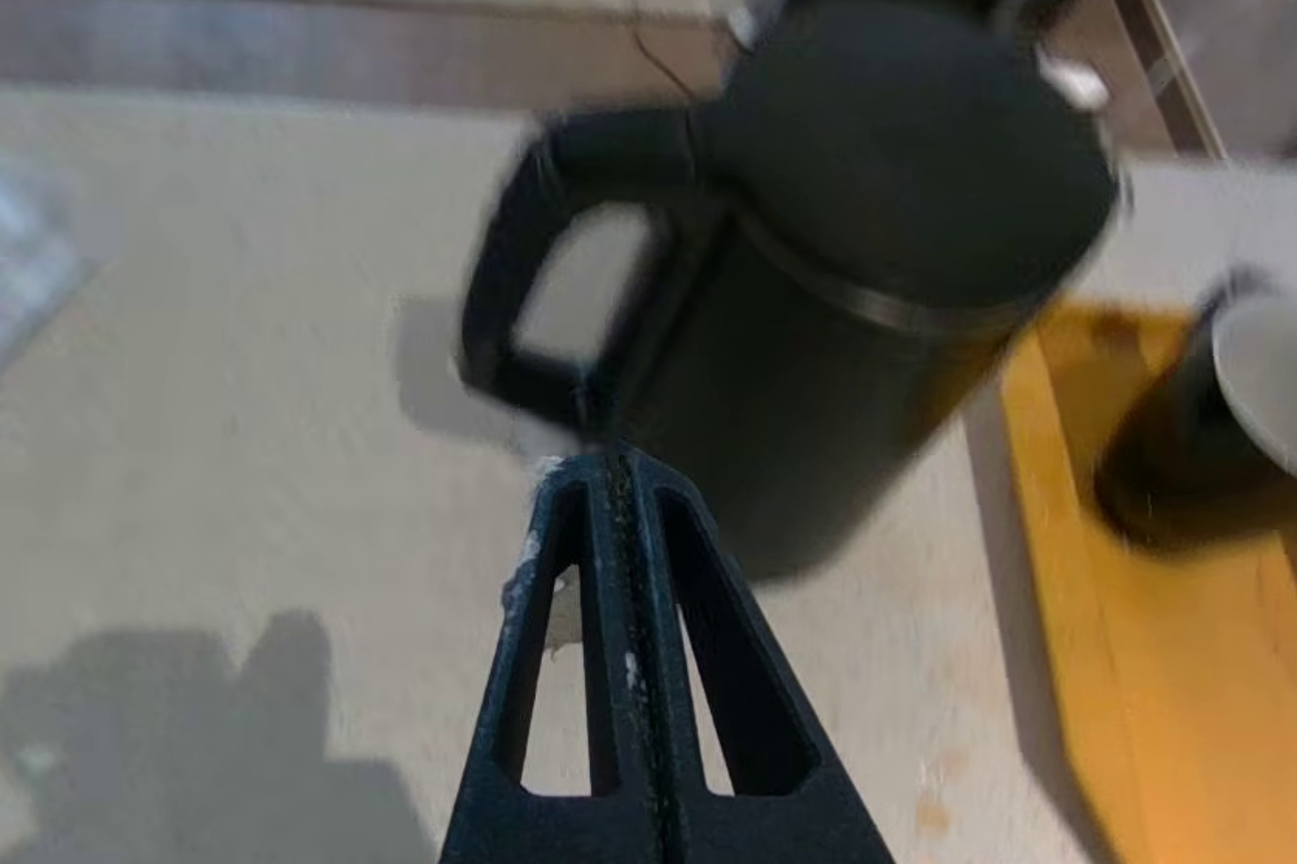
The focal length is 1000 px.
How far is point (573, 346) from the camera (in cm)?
48.1
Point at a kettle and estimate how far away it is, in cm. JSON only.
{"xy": [873, 197], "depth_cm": 26.9}
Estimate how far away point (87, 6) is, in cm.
160.2
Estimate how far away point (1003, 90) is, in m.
0.293
